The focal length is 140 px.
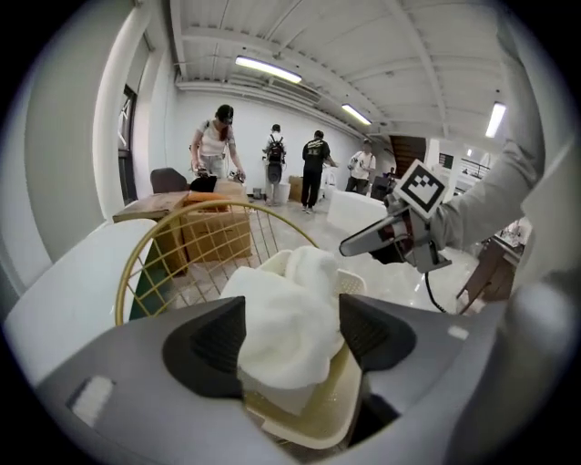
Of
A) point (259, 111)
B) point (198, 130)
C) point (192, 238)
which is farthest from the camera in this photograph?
point (259, 111)

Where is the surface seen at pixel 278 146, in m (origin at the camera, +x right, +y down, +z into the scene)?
(-0.249, -1.722, 2.457)

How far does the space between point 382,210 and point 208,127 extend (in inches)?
91.98

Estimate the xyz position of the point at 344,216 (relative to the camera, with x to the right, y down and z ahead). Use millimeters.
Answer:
(874, -258, 2105)

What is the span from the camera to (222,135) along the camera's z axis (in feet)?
4.339

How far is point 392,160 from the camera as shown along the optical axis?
427.8cm

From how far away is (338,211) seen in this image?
7.238 ft

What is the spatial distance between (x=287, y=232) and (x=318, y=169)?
5.061 ft

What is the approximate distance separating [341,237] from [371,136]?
15.871 ft

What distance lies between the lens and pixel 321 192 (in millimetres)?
4419

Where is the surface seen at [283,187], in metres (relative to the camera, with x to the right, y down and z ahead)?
(-0.163, -1.071, 3.141)

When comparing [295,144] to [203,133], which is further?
[295,144]

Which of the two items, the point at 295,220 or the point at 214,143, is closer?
the point at 214,143

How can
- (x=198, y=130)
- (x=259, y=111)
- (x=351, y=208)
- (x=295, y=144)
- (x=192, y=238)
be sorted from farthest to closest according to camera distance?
(x=295, y=144) → (x=259, y=111) → (x=351, y=208) → (x=198, y=130) → (x=192, y=238)

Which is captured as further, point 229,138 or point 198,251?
point 229,138

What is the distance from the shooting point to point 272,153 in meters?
2.502

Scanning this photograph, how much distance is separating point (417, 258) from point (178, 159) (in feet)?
12.051

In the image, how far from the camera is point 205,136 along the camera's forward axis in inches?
49.29

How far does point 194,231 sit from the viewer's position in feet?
3.189

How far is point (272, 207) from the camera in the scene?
286.4 centimetres

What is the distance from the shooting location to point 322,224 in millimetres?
2283

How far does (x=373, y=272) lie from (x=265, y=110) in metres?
3.949

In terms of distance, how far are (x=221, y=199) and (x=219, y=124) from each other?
3.188 feet
